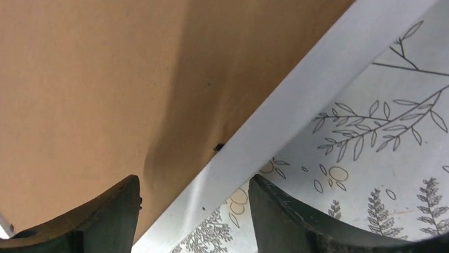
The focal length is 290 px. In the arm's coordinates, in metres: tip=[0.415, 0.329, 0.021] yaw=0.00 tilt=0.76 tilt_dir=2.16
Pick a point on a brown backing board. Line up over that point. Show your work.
Brown backing board: pixel (85, 82)
Going straight down, the gripper lands at: (199, 177)
Gap right in the picture ≈ -0.074 m
Gap up in the picture ≈ 0.048 m
Picture right, in the arm's axes = (cos(yaw), sin(yaw)) = (cos(0.00), sin(0.00)) = (1.000, 0.000)
Picture up, in the arm's axes = (-sin(yaw), cos(yaw)) = (0.000, 1.000)
Move = gap right × picture right + gap up × picture up = -0.074 × (1.000, 0.000) + 0.048 × (0.000, 1.000) = (-0.074, 0.048) m
Target = tip + move = (0.415, 0.329) + (-0.074, 0.048) = (0.341, 0.377) m
Distance to move = √((-0.074)² + 0.048²) = 0.088 m
Lined up to begin with (within 0.02 m)? 0.088 ≥ 0.02, so no
